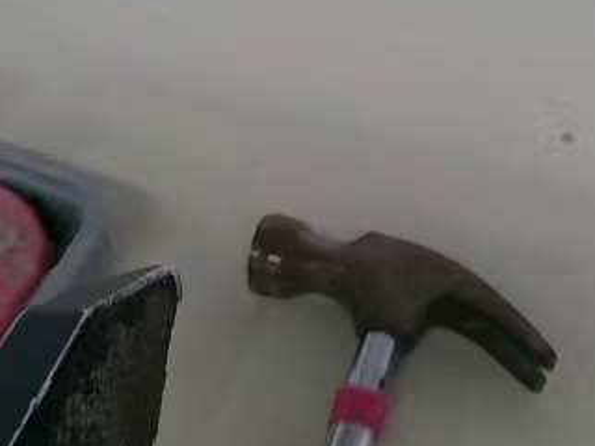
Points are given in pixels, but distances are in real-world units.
Going straight from pixel (512, 417) to pixel (4, 147) covers 6 in.
Looking through the camera, pixel (512, 417) is about 6 in away.
The camera is separated from pixel (287, 417) by 6 in.
As the crow flies, pixel (86, 279) to pixel (532, 435) is 4 in.
